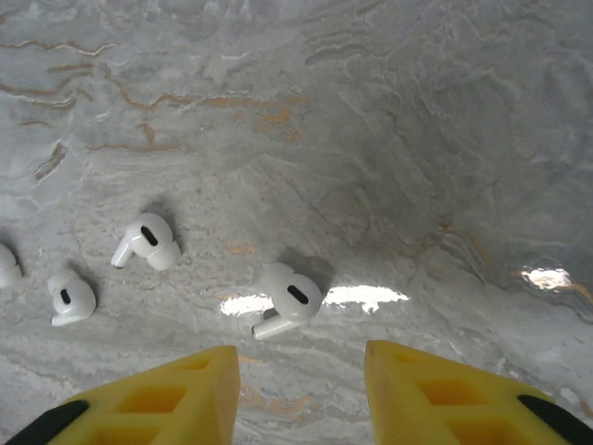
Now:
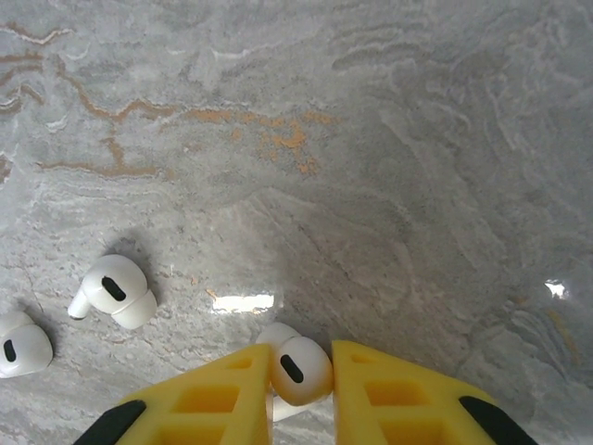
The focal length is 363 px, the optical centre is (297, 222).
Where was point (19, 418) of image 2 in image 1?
[66, 366]
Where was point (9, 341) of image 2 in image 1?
[64, 290]
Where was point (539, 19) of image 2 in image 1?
[440, 24]
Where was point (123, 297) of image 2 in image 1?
[156, 243]
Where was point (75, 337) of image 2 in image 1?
[114, 289]
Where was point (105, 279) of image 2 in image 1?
[142, 228]
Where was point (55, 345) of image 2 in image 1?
[97, 296]
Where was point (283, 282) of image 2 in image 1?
[277, 226]
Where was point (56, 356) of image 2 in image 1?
[98, 306]
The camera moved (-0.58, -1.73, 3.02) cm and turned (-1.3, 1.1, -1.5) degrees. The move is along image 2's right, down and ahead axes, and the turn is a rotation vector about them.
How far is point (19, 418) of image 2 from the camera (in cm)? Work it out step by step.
Same point in image 1: (66, 366)
Lens distortion: small
Without the rotation = (66, 366) rotated by (1.3, -1.1, 1.5) degrees = (55, 352)
Disparity in y = 352 - 418 = -66 px
Pixels from centre = 352 - 222 = 130 px
Depth = (focal length * move down - pixels from centre * move ahead) / disparity = (363 * (-1.73) - 130 * 3.02) / (-66) = (-627.99 - 392.6) / (-66) = -1020.59 / (-66) = 15.5 cm
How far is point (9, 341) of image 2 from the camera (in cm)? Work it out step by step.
Same point in image 1: (64, 290)
Lens distortion: small
Without the rotation = (64, 290) rotated by (1.3, -1.1, 1.5) degrees = (53, 276)
Disparity in y = 276 - 341 = -65 px
Pixels from centre = 276 - 222 = 54 px
Depth = (focal length * move down - pixels from centre * move ahead) / disparity = (363 * (-1.73) - 54 * 3.02) / (-65) = (-627.99 - 163.08) / (-65) = -791.07 / (-65) = 12.2 cm
